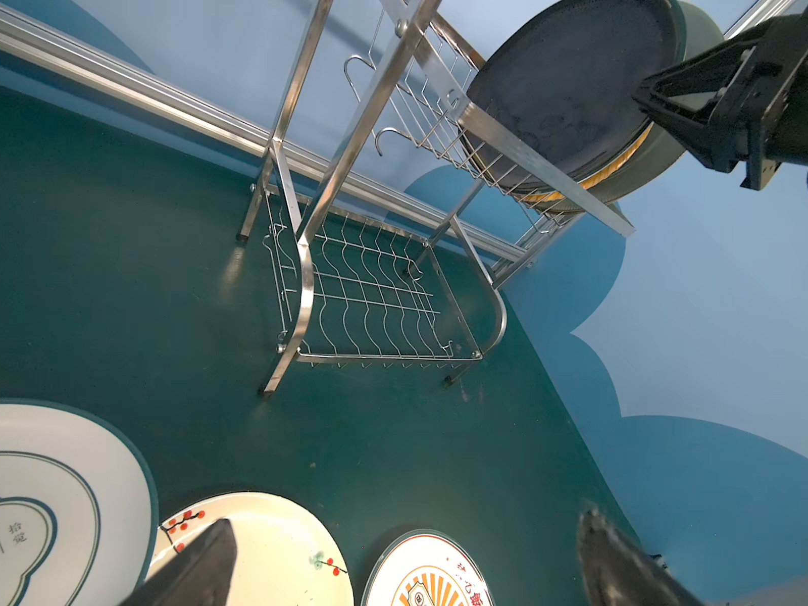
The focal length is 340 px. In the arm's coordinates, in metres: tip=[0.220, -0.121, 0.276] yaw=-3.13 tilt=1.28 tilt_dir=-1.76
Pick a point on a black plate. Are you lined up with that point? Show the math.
Black plate: pixel (557, 89)
Spot straight below the gripper: below the picture
Error right in the picture ~ 0.124 m
Error up in the picture ~ 0.380 m
Picture right, in the arm's axes = (cos(yaw), sin(yaw)) = (cos(-3.13), sin(-3.13)) = (-1.000, -0.012)
Picture up, in the arm's axes = (-sin(yaw), cos(yaw)) = (0.012, -1.000)
Move = error right * picture right + error up * picture up = 0.124 * (-1.000, -0.012) + 0.380 * (0.012, -1.000) = (-0.119, -0.381) m
New position = tip + move = (0.220, -0.121) + (-0.119, -0.381) = (0.101, -0.502) m
Length of the move = sqrt((-0.119)**2 + (-0.381)**2) = 0.399 m
Lined up (within 0.02 m)? 0.399 >= 0.02, so no
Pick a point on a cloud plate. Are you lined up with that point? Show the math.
Cloud plate: pixel (7, 499)
Spot straight below the gripper: below the picture
Error right in the picture ~ -0.143 m
Error up in the picture ~ 0.056 m
Picture right, in the arm's axes = (cos(yaw), sin(yaw)) = (cos(-3.13), sin(-3.13)) = (-1.000, -0.012)
Picture up, in the arm's axes = (-sin(yaw), cos(yaw)) = (0.012, -1.000)
Move = error right * picture right + error up * picture up = -0.143 * (-1.000, -0.012) + 0.056 * (0.012, -1.000) = (0.144, -0.054) m
New position = tip + move = (0.220, -0.121) + (0.144, -0.054) = (0.364, -0.175) m
Length of the move = sqrt(0.144**2 + (-0.054)**2) = 0.154 m
Lined up (within 0.02 m)? 0.154 >= 0.02, so no
